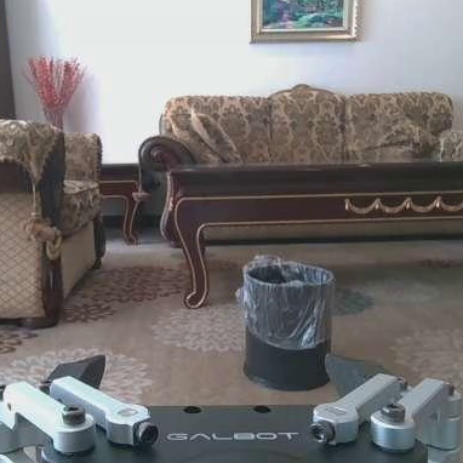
> Give me the width of the bin, please. Measure in mm.
205
> How long is the bin, as best you can tell? Measure in mm.
338
